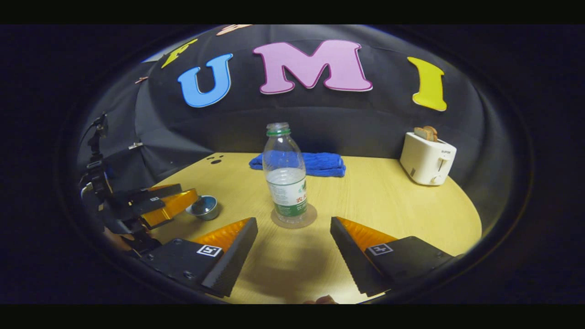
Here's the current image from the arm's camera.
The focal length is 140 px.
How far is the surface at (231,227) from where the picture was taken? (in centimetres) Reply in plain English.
From the lens, the surface at (231,227) is about 11.9 centimetres away.
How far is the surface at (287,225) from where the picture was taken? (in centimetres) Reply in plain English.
From the lens, the surface at (287,225) is about 25.0 centimetres away.
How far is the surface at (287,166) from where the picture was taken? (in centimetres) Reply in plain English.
From the lens, the surface at (287,166) is about 19.8 centimetres away.
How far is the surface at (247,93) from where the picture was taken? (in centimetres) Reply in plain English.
From the lens, the surface at (247,93) is about 36.8 centimetres away.
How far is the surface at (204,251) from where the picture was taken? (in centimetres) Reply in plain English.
From the lens, the surface at (204,251) is about 6.4 centimetres away.
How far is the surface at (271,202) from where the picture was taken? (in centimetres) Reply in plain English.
From the lens, the surface at (271,202) is about 32.2 centimetres away.
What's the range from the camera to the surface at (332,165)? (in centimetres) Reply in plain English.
Looking through the camera, the surface at (332,165) is about 41.7 centimetres away.
